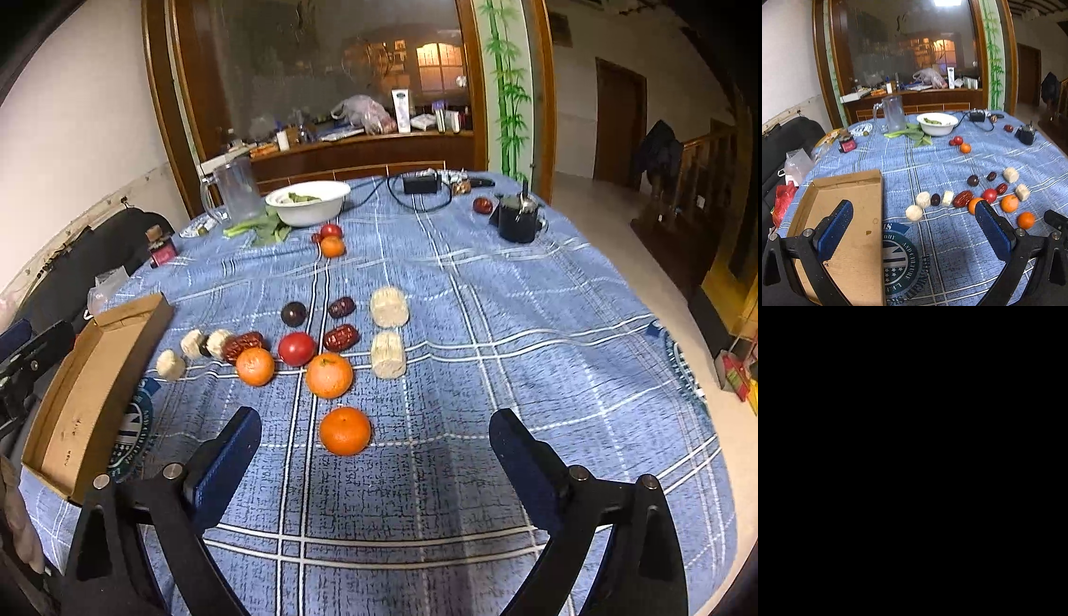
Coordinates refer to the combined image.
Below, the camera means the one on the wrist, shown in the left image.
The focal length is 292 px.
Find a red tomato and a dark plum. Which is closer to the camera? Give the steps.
Red tomato: pixel (296, 348), depth ≈ 24.1 cm
Dark plum: pixel (294, 313), depth ≈ 28.6 cm
Depths: 24.1 < 28.6
Closer to the camera: red tomato
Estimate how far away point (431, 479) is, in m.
0.164
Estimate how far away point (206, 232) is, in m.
0.577
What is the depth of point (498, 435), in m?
0.100
